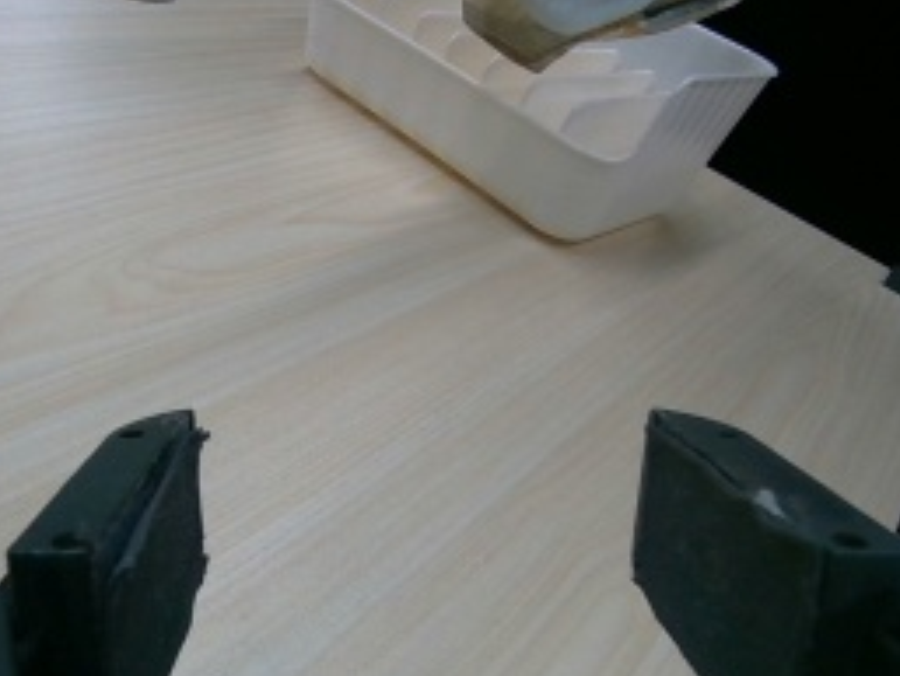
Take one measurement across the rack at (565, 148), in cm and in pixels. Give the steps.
Real size ≈ 21.2 cm
Edges: (332, 90), (717, 146)
Apparent size = √((717 - 332)² + (146 - 90)²) = 389 px
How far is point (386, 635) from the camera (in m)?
0.20
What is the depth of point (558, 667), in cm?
20.4
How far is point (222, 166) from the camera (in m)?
0.35
